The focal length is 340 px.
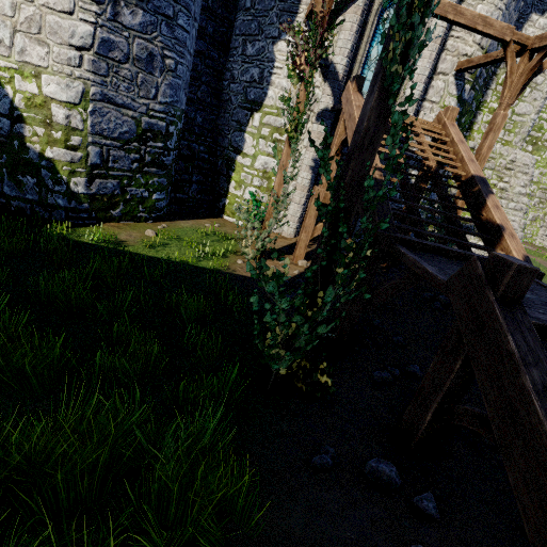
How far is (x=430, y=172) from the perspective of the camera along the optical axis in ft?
27.3

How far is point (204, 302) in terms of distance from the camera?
6.82 meters

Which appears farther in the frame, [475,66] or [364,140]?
[475,66]

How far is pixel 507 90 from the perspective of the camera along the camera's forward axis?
388 inches

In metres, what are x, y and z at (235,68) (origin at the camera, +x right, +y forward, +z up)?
(-1.53, 13.36, 8.01)

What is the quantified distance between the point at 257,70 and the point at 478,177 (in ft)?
28.7

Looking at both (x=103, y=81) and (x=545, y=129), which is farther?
(x=545, y=129)

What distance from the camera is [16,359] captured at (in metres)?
3.99

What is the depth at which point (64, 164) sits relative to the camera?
8952mm

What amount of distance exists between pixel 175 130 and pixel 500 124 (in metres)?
9.93

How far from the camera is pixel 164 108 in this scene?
33.5 feet

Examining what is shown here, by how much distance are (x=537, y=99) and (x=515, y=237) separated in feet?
46.8

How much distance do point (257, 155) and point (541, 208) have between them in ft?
84.9

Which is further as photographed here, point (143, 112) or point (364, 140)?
point (143, 112)

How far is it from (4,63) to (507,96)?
43.2ft

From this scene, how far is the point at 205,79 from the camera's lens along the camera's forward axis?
13.4m

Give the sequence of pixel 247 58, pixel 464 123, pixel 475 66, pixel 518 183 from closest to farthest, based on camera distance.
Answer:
pixel 475 66 < pixel 247 58 < pixel 464 123 < pixel 518 183

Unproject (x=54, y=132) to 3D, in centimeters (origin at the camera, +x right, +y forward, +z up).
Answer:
(-562, 863, 361)

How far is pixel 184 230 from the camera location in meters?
11.7

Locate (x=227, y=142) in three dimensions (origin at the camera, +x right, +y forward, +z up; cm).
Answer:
(-193, 1408, 542)

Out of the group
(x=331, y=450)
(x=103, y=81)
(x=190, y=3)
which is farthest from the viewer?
(x=190, y=3)

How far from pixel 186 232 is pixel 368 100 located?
8.57m

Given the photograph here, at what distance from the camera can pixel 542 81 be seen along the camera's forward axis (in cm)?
1640
